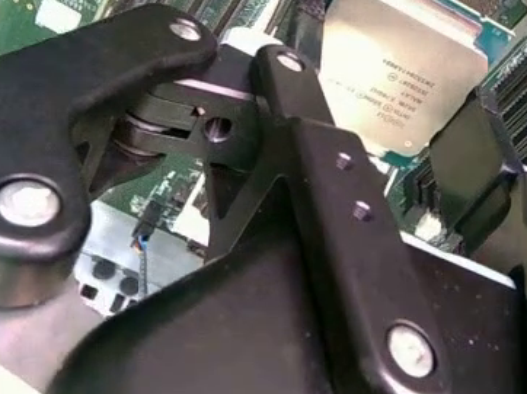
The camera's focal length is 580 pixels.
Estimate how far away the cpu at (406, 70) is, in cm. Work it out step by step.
Actual span ≈ 4.3 cm
Opposite edges: (321, 22), (462, 103)
Apparent span = √((462 − 321)² + (103 − 22)²) = 163 px
Depth = focal length × actual span ÷ apparent span = 580 × 4.3 ÷ 163 = 15.3 cm
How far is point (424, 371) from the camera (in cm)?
6.2
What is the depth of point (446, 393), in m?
0.061
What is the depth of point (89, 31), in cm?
9.3
